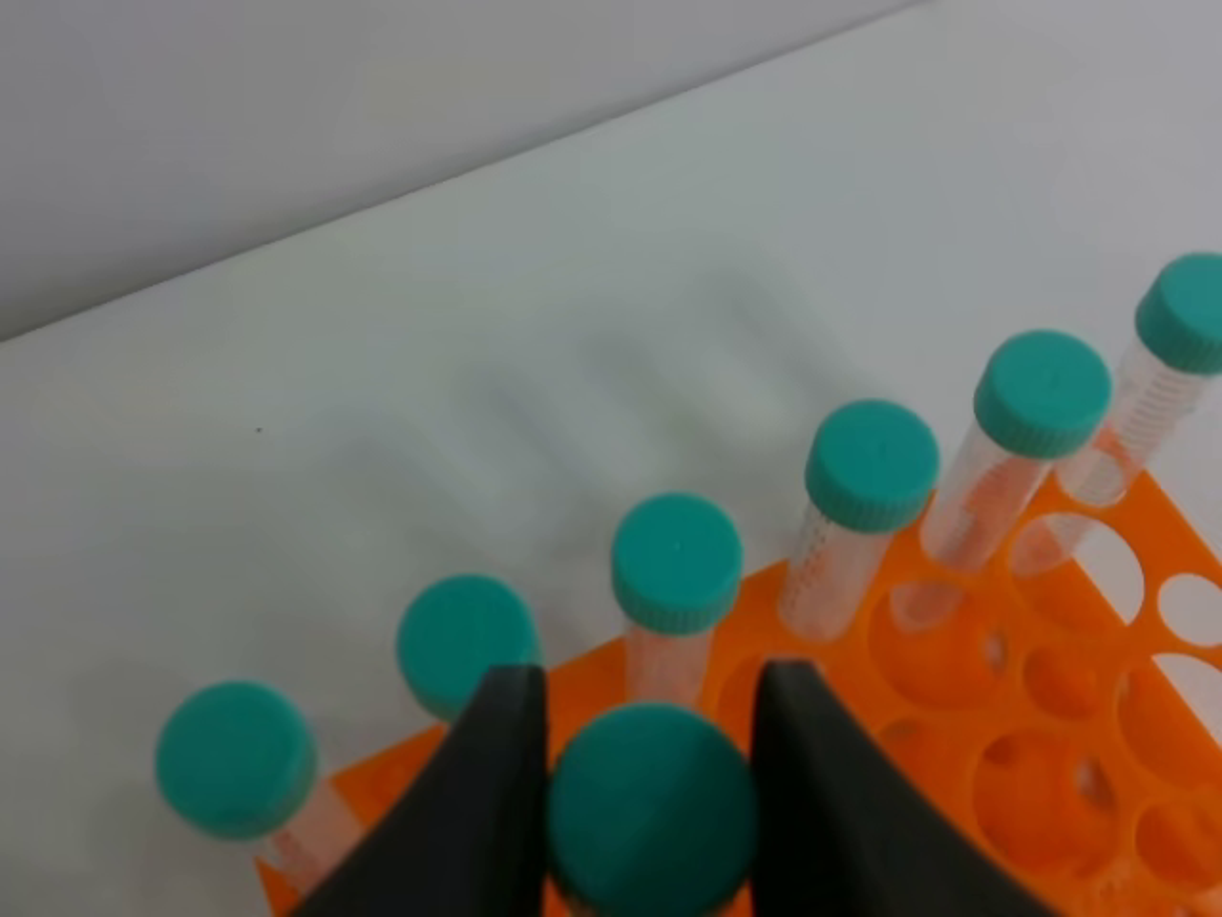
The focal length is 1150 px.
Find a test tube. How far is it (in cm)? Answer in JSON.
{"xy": [871, 467], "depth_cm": 19.6}
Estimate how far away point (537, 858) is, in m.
0.095
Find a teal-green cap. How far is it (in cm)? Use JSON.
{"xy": [673, 839], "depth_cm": 9.4}
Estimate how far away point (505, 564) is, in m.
0.308
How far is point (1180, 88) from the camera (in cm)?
40.5
